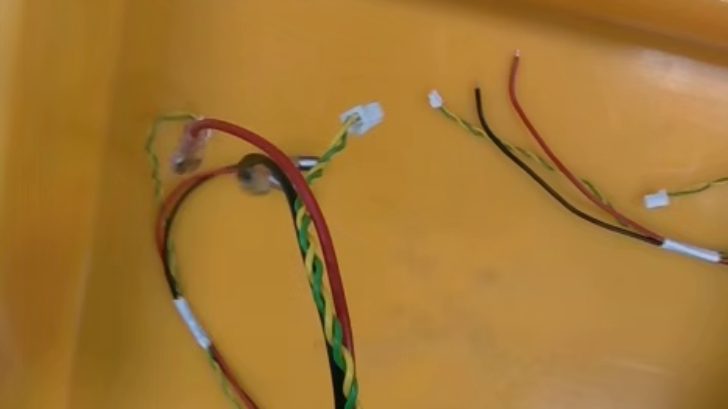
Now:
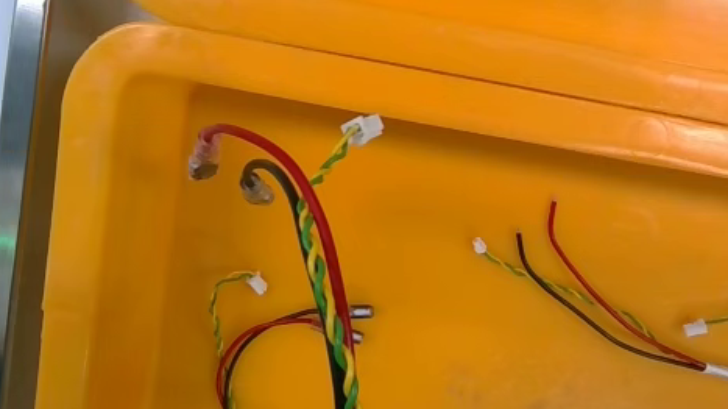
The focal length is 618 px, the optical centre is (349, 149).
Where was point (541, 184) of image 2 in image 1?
[504, 35]
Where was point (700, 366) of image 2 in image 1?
[658, 240]
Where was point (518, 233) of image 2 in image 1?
[477, 88]
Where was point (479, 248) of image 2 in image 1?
[435, 102]
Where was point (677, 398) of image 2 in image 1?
[634, 275]
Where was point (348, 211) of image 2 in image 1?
[299, 55]
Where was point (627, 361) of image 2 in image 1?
[585, 232]
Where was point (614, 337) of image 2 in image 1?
[573, 206]
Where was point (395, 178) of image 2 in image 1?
[350, 22]
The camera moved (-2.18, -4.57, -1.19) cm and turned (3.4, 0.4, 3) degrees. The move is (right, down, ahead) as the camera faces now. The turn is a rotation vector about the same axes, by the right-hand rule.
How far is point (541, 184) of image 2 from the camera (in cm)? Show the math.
Same point in image 1: (504, 35)
Lens distortion: small
Without the rotation = (504, 35) rotated by (-3.4, -0.4, -3) degrees = (493, 65)
Disparity in y = 65 - 184 = -119 px
Pixels from centre = 65 - 149 = -84 px
Depth = (focal length * move down - pixels from centre * move ahead) / disparity = (618 * (-4.57) - (-84) * (-1.19)) / (-119) = (-2824.26 - 99.96) / (-119) = -2924.22 / (-119) = 24.6 cm
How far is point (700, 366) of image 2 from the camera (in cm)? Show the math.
Same point in image 1: (658, 240)
Lens distortion: small
Without the rotation = (658, 240) rotated by (-3.4, -0.4, -3) degrees = (661, 261)
Disparity in y = 261 - 366 = -105 px
Pixels from centre = 261 - 149 = 112 px
Depth = (focal length * move down - pixels from centre * move ahead) / disparity = (618 * (-4.57) - 112 * (-1.19)) / (-105) = (-2824.26 - (-133.28)) / (-105) = -2690.98 / (-105) = 25.6 cm
